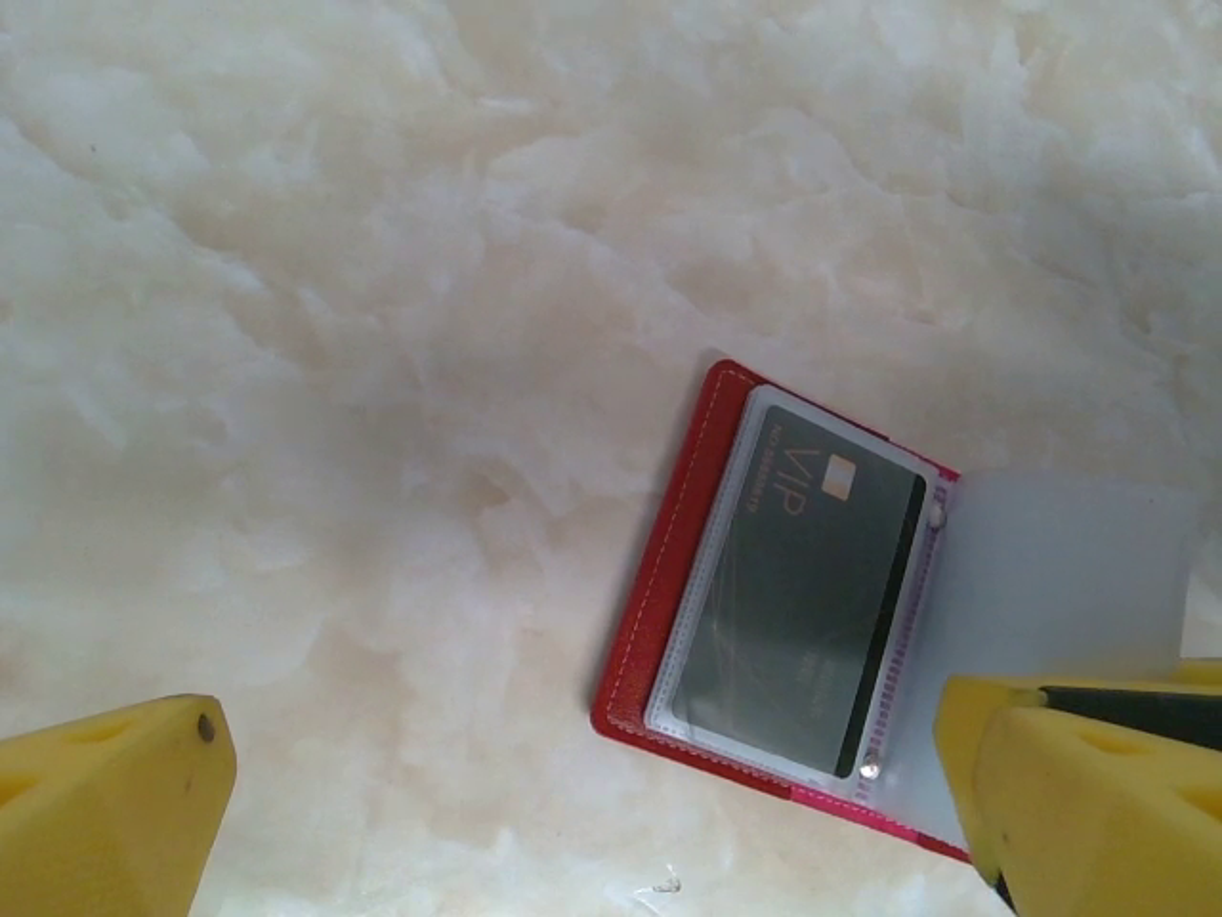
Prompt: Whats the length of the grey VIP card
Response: 85 mm

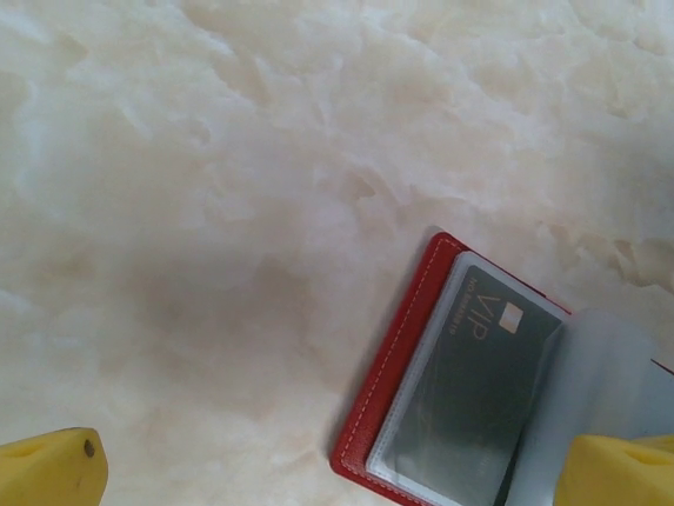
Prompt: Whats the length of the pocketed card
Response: 95 mm

